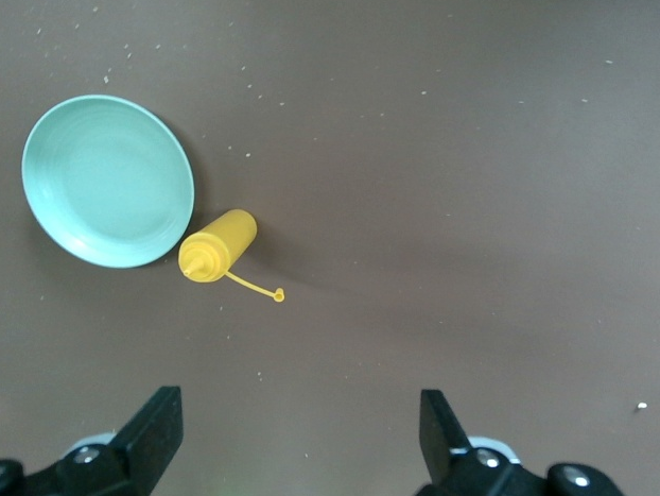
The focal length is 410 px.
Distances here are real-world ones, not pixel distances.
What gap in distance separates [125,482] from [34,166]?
504mm

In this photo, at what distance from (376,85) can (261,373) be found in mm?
400

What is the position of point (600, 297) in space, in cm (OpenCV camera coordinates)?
(35.5, 6.6, 53.4)

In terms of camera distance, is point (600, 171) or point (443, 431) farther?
point (600, 171)

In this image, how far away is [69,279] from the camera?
53.3cm

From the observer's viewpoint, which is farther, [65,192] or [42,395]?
[42,395]

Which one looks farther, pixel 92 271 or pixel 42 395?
pixel 42 395

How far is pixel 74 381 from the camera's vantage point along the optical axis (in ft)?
1.884

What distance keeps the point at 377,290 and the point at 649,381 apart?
1.348 ft

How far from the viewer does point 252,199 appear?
19.73 inches

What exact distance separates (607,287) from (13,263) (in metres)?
0.772

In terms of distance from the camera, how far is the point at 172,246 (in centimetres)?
49.3

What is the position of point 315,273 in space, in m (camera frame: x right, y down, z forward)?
(-0.018, 0.033, 0.526)

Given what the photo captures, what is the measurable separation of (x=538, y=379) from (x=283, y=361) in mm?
356

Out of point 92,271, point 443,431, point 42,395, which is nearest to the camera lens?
point 443,431

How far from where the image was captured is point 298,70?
1.514ft

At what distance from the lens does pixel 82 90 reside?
0.469 m

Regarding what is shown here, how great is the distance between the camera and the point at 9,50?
1.503 feet

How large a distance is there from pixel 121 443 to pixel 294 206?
1.324 ft

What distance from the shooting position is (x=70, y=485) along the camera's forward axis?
9.4cm

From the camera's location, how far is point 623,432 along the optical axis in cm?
59.1

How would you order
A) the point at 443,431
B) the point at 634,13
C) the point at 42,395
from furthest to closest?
the point at 42,395 → the point at 634,13 → the point at 443,431

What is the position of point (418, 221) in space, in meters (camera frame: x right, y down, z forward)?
(0.109, -0.033, 0.507)
